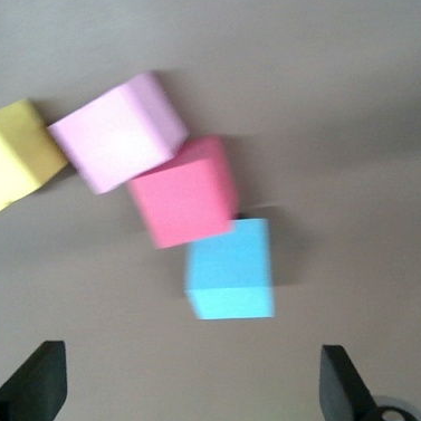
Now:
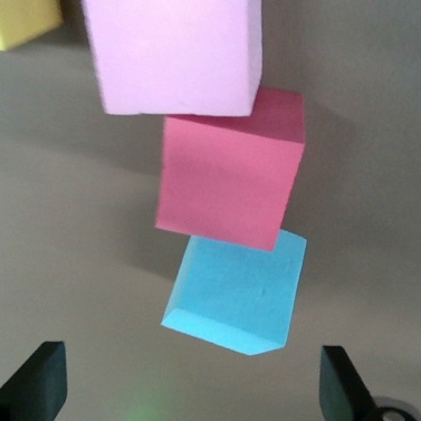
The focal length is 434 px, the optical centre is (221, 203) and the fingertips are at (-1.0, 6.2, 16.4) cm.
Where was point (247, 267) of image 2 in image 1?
[228, 250]
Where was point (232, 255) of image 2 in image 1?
[215, 246]
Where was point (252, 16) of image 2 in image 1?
[152, 108]
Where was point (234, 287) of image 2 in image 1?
[226, 265]
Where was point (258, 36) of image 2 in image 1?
[169, 115]
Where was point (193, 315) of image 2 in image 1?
[207, 290]
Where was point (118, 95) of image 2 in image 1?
[103, 182]
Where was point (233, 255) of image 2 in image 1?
[216, 246]
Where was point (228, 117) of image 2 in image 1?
[165, 164]
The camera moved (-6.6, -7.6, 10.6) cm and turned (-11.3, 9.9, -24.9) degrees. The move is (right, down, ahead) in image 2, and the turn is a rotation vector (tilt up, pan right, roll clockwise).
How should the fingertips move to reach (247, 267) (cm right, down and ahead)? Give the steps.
In image 1: (228, 250)
Lens distortion: small
With the camera's turn undone = (228, 250) rotated by (11.3, -9.9, 24.9) degrees = (152, 149)
Parallax in y = 149 - 267 = -118 px
Pixels from centre = 149 - 203 = -54 px
Depth = (focal length · move down - pixels from centre · move ahead) / parallax = (434 · (-7.6) - (-54) · 10.6) / (-118) = (-3298.4 - (-572.4)) / (-118) = -2726 / (-118) = 23.1 cm
Right of the camera = (x - centre x) · depth / focal length = (247 - 221) · 23.1 / 434 = 1.4 cm
Down from the camera = (y - centre y) · depth / focal length = (267 - 203) · 23.1 / 434 = 3.4 cm
Offset = (right, down, depth) - fingertips = (1.4, 3.4, 23.1) - (-1.0, 6.2, 16.4) = (2.4, -2.8, 6.7) cm
Would the fingertips close on that exact spot? no
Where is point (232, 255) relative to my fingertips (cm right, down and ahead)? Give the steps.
In image 1: (215, 246)
Lens distortion: small
With the camera's turn undone = (215, 246) rotated by (11.3, -9.9, 24.9) degrees = (142, 140)
Parallax in y = 140 - 255 = -115 px
Pixels from centre = 140 - 203 = -63 px
Depth = (focal length · move down - pixels from centre · move ahead) / parallax = (434 · (-7.6) - (-63) · 10.6) / (-115) = (-3298.4 - (-667.8)) / (-115) = -2630.6 / (-115) = 22.9 cm
Right of the camera = (x - centre x) · depth / focal length = (232 - 221) · 22.9 / 434 = 0.6 cm
Down from the camera = (y - centre y) · depth / focal length = (255 - 203) · 22.9 / 434 = 2.7 cm
Offset = (right, down, depth) - fingertips = (0.6, 2.7, 22.9) - (-1.0, 6.2, 16.4) = (1.6, -3.5, 6.5) cm
Would the fingertips close on that exact spot? no
